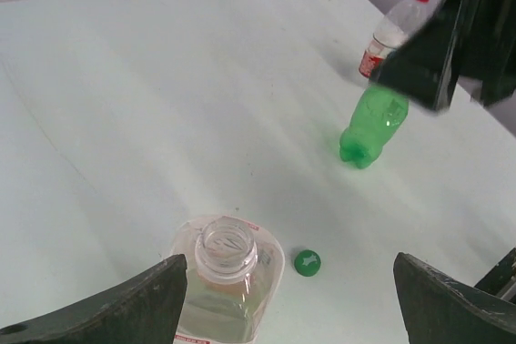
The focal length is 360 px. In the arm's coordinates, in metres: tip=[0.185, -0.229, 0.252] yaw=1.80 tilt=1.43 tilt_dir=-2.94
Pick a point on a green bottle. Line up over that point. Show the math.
Green bottle: pixel (380, 111)
Going straight down, the gripper lands at: (265, 307)
Error right in the image ≈ 0.139 m
Error up in the image ≈ 0.269 m
Image right, in the arm's axes = (cos(yaw), sin(yaw)) = (cos(1.80), sin(1.80)) = (-0.227, 0.974)
Image up, in the arm's axes = (-sin(yaw), cos(yaw)) = (-0.974, -0.227)
Move = error right × image right + error up × image up = 0.139 × (-0.227, 0.974) + 0.269 × (-0.974, -0.227) = (-0.294, 0.074) m
Target = tip + move = (0.185, -0.229) + (-0.294, 0.074) = (-0.109, -0.155) m
Length of the move = √((-0.294)² + 0.074²) = 0.303 m
Already lined up (within 0.02 m)? 0.303 ≥ 0.02, so no
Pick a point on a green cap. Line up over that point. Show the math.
Green cap: pixel (308, 263)
Going straight down, the gripper lands at: (265, 307)
Error right in the image ≈ 0.073 m
Error up in the image ≈ 0.109 m
Image right, in the arm's axes = (cos(yaw), sin(yaw)) = (cos(1.80), sin(1.80)) = (-0.227, 0.974)
Image up, in the arm's axes = (-sin(yaw), cos(yaw)) = (-0.974, -0.227)
Move = error right × image right + error up × image up = 0.073 × (-0.227, 0.974) + 0.109 × (-0.974, -0.227) = (-0.123, 0.046) m
Target = tip + move = (0.185, -0.229) + (-0.123, 0.046) = (0.062, -0.183) m
Length of the move = √((-0.123)² + 0.046²) = 0.131 m
Already lined up (within 0.02 m)? 0.131 ≥ 0.02, so no
